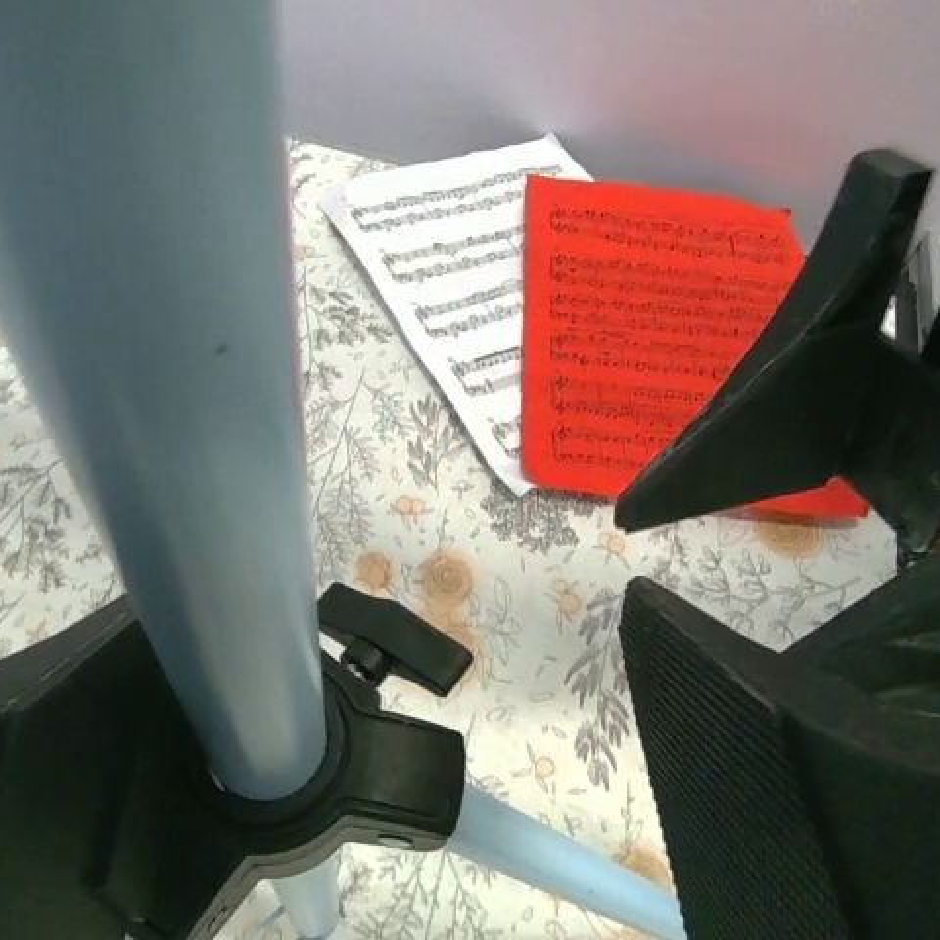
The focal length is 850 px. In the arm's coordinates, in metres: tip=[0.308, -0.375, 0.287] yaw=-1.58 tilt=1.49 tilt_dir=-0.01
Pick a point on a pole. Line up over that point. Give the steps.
Pole: at (83, 106)
Going straight down, the gripper lands at: (377, 878)
Offset right in the picture ≈ -0.022 m
Offset up in the picture ≈ -0.031 m (measured in the arm's xy plane; from this camera angle, the point appears above the landing spot)
Picture right, in the arm's axes = (cos(yaw), sin(yaw)) = (cos(-1.58), sin(-1.58)) = (-0.009, -1.000)
Picture up, in the arm's axes = (-sin(yaw), cos(yaw)) = (1.000, -0.009)
Move = offset right × picture right + offset up × picture up = -0.022 × (-0.009, -1.000) + (-0.031) × (1.000, -0.009) = (-0.031, 0.022) m
New position = tip + move = (0.308, -0.375) + (-0.031, 0.022) = (0.277, -0.353) m
Length of the move = √((-0.031)² + 0.022²) = 0.038 m
Already lined up (within 0.02 m)? 0.038 ≥ 0.02, so no
